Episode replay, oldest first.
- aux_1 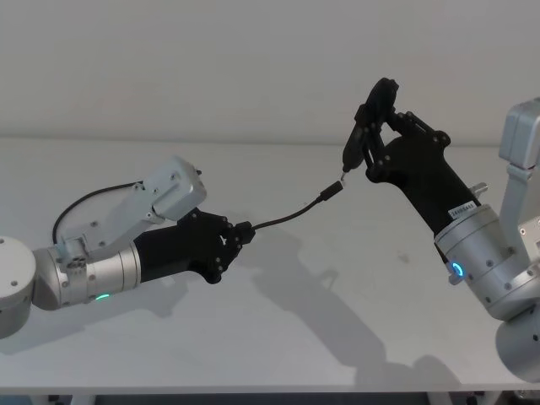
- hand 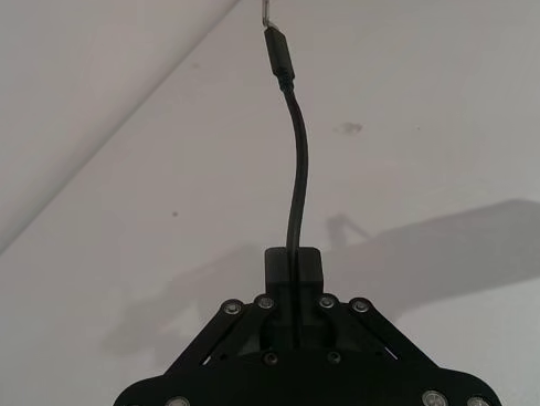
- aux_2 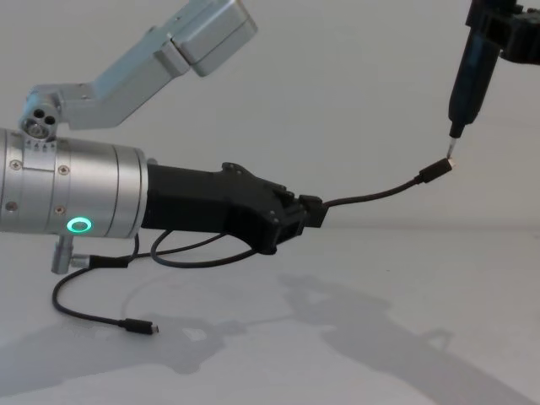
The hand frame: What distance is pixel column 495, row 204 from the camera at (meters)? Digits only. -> 0.331
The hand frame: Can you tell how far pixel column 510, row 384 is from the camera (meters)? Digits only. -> 0.242
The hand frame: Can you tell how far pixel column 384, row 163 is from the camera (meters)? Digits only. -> 0.395
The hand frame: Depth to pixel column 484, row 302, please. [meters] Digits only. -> 0.281
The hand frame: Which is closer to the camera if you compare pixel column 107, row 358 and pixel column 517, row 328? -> pixel column 517, row 328
